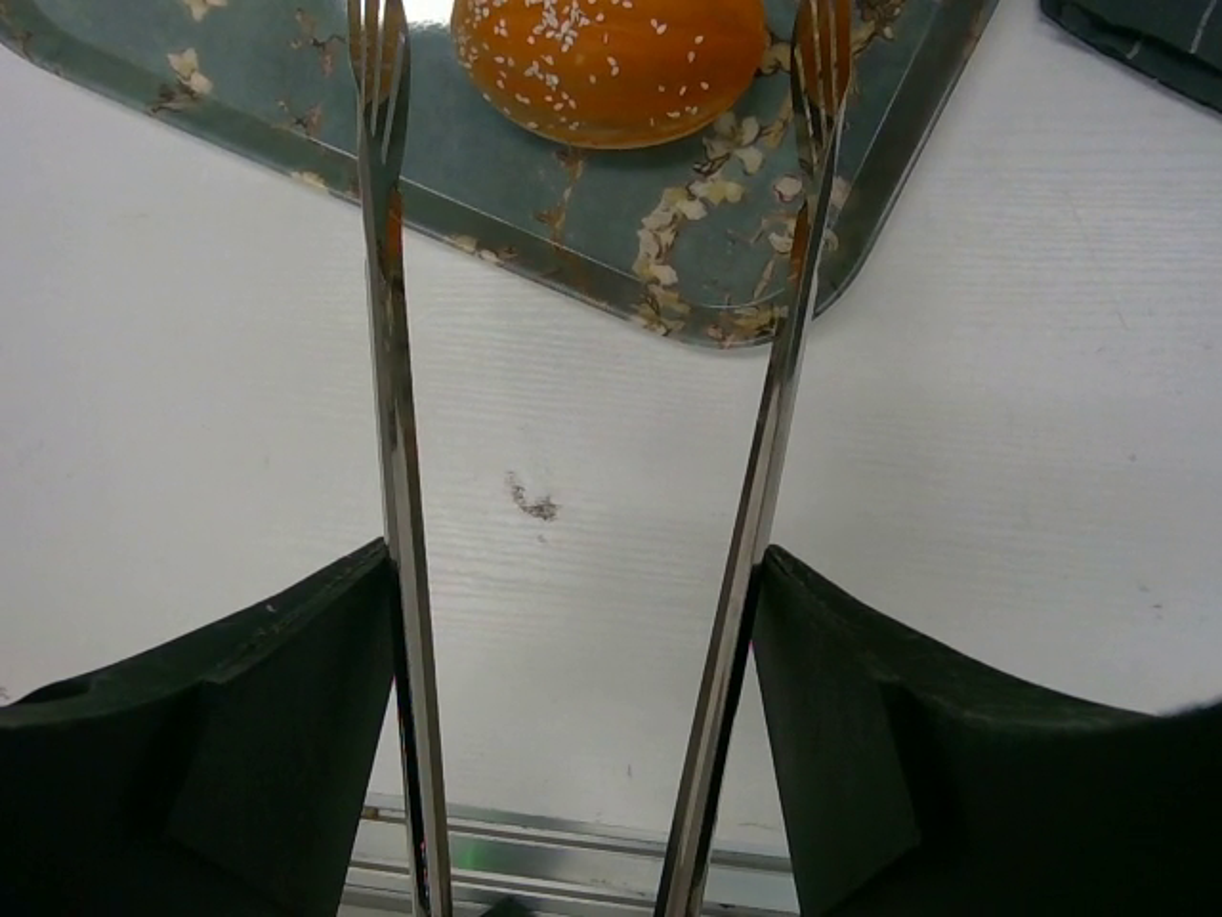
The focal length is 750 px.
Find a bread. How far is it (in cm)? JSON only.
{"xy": [611, 67], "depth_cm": 18.4}
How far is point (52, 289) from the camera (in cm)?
27.7
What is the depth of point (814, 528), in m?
0.260
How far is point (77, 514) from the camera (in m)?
0.304
